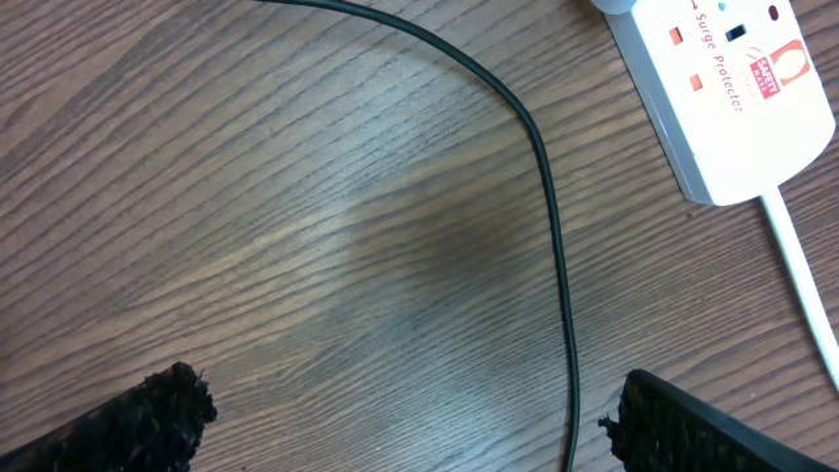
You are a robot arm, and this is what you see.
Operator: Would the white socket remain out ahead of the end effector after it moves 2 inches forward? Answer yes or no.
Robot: Yes.
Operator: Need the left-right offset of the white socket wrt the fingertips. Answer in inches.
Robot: 5.4 inches right, roughly.
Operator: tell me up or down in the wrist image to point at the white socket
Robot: Up, toward the white socket.
